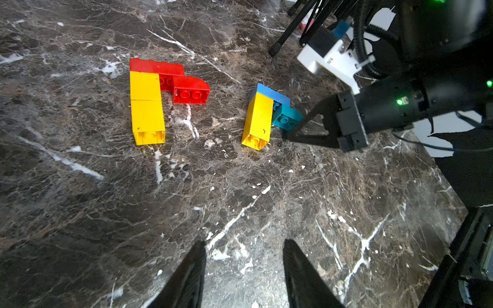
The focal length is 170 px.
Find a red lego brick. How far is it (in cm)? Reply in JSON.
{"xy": [190, 88], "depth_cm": 23.0}
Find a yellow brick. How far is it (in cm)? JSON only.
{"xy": [255, 138], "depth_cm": 24.8}
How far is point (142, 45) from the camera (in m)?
0.264
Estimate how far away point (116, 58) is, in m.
0.239
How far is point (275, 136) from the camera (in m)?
0.298
